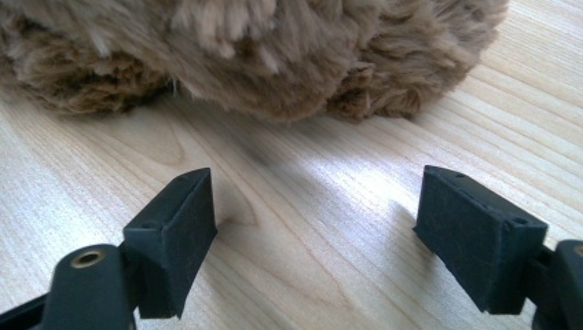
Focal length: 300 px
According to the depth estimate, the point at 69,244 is four inches from the camera.
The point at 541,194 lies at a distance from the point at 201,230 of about five inches.
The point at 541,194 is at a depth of four inches.
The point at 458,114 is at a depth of five inches.
